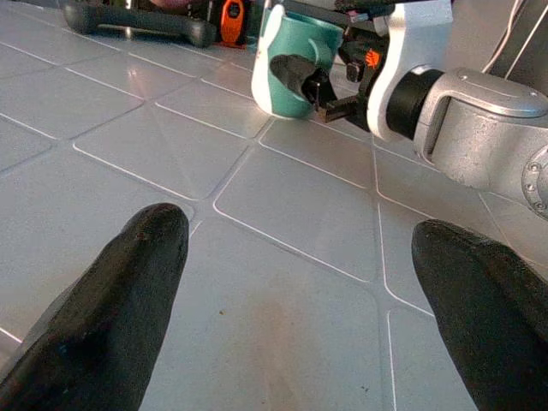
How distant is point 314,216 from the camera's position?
0.23m

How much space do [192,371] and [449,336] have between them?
8.8 centimetres

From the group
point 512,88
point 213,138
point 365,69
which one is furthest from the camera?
point 213,138

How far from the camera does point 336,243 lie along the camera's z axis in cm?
21.1

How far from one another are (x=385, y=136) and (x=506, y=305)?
20.7cm

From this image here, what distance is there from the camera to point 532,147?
0.18 m

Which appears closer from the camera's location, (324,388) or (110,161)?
(324,388)

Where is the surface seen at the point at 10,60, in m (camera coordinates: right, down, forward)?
(-0.241, -0.133, 0.313)

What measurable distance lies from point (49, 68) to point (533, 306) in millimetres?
390

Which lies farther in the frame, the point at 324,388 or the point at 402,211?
the point at 402,211

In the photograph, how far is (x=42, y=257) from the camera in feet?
0.49

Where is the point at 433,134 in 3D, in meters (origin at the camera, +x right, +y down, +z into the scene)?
(0.099, -0.045, 0.218)

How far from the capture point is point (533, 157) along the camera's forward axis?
0.18 metres

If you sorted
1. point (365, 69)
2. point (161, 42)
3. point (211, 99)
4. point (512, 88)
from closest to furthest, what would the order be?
1. point (512, 88)
2. point (365, 69)
3. point (211, 99)
4. point (161, 42)

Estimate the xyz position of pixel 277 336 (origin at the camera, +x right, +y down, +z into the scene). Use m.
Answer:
(0.001, 0.055, 0.147)

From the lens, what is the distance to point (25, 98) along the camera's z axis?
0.26 m

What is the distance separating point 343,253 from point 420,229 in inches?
4.33

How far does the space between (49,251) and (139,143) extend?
0.12 metres

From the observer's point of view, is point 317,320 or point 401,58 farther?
point 401,58

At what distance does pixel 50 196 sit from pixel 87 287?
0.479 feet

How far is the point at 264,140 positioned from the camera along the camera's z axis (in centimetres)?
30.5

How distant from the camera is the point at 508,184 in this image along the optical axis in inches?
7.64

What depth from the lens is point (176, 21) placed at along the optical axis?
19.17 inches
